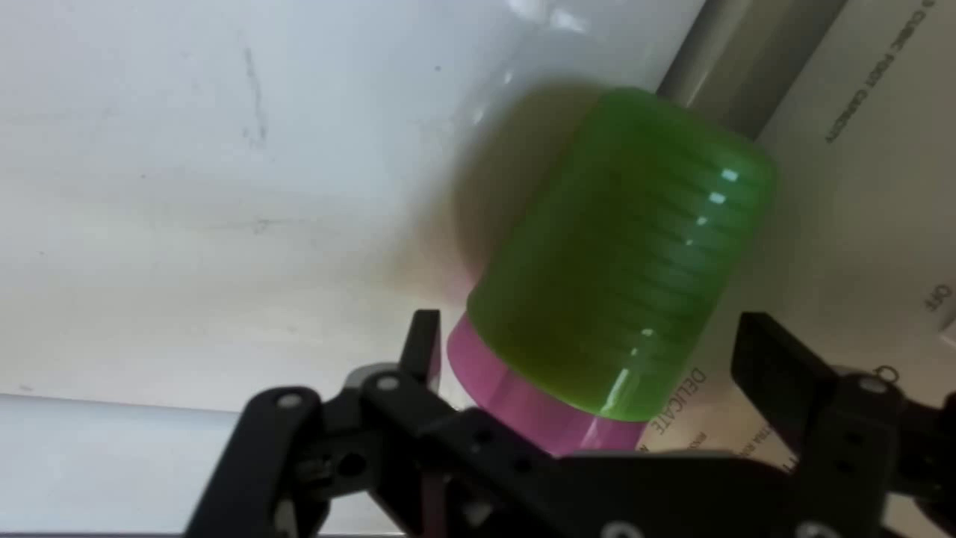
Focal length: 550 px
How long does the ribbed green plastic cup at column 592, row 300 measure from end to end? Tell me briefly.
My estimate is 3 inches.

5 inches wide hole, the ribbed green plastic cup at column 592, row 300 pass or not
Yes.

